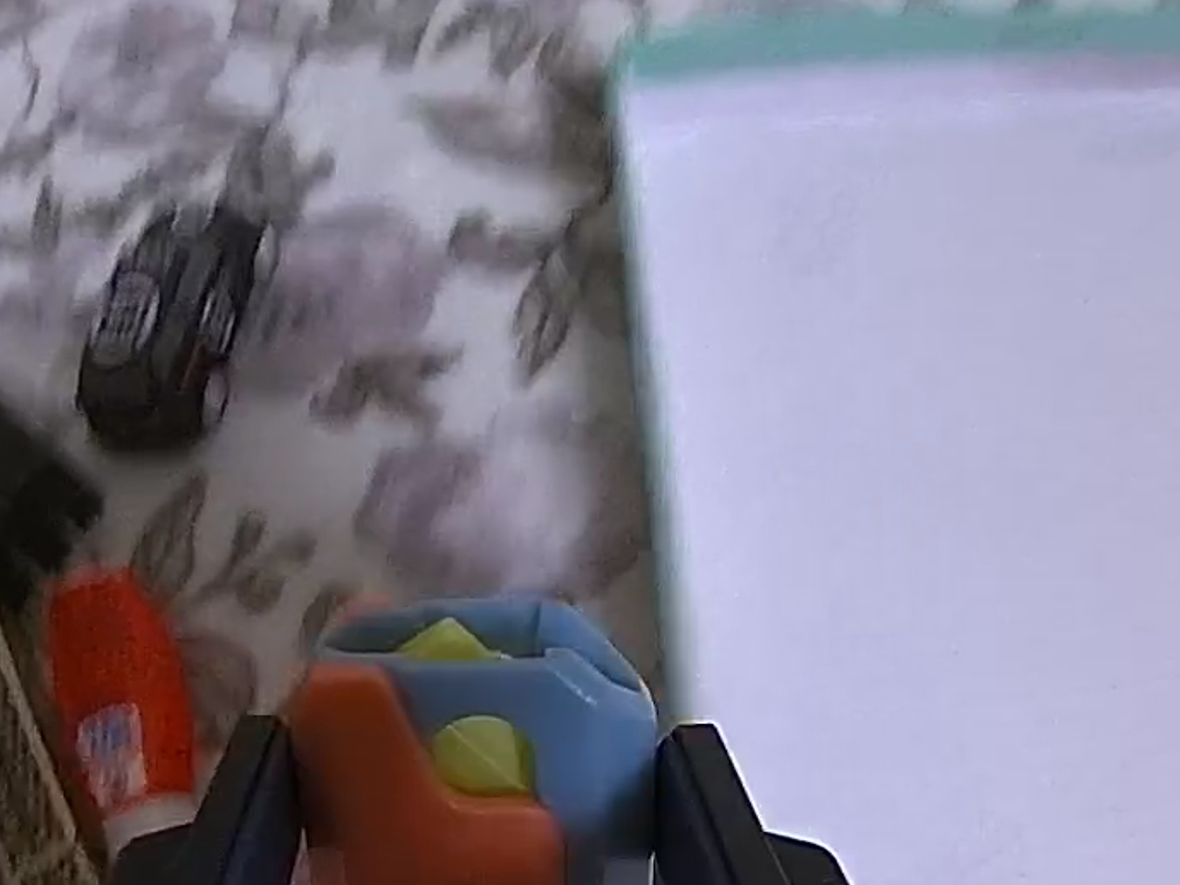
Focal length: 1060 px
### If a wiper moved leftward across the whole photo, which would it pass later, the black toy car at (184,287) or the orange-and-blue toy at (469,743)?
the black toy car

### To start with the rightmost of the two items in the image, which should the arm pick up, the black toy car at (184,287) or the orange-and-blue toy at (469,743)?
the orange-and-blue toy

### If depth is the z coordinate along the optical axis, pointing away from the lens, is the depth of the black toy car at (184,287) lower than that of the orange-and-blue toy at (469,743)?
no

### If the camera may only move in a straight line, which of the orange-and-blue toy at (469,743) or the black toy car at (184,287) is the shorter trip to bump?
the orange-and-blue toy

